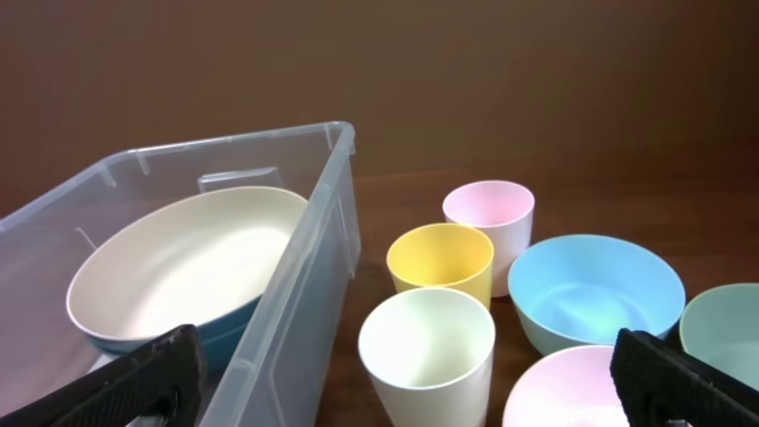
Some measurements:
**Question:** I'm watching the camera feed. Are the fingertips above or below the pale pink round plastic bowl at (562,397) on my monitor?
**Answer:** Above.

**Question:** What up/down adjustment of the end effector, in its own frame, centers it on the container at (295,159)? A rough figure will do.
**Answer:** Down 88 millimeters.

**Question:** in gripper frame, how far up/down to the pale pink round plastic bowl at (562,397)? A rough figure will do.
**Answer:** Down 150 millimeters.

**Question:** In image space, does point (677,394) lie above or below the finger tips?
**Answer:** Below.

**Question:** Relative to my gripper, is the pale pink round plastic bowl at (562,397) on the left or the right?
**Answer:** Right.

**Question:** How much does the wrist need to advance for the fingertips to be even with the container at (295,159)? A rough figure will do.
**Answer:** 355 millimeters.

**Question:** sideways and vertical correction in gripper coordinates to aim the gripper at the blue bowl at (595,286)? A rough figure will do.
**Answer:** Right 148 millimeters and down 153 millimeters.

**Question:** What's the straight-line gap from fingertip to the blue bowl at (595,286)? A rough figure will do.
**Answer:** 309 millimeters.

